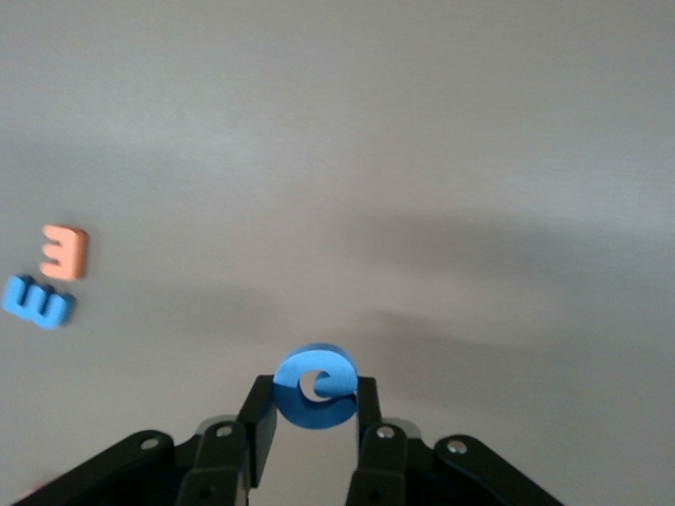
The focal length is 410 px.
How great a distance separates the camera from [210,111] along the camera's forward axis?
23.3cm

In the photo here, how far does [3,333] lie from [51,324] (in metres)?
0.041

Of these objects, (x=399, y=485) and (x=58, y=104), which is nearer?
(x=399, y=485)

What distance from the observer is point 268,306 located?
250mm

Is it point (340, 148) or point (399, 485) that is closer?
point (399, 485)

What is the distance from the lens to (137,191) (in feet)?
0.795

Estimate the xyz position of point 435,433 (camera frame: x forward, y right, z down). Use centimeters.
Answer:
(25.8, 6.0, 11.2)

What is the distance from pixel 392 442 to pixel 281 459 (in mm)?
180

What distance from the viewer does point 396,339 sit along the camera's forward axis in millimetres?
249

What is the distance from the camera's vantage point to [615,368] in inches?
9.65

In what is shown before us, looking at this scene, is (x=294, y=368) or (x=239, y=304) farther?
(x=239, y=304)

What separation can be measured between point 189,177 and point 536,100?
0.201 m

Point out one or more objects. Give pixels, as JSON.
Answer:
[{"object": "round blue letter", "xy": [313, 388]}]

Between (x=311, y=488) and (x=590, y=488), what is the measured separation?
179mm

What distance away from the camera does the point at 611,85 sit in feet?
0.721

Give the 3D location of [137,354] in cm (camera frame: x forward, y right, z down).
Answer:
(26.0, -13.0, 6.2)

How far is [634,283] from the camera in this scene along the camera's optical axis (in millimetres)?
236

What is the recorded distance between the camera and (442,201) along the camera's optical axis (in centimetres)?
23.4
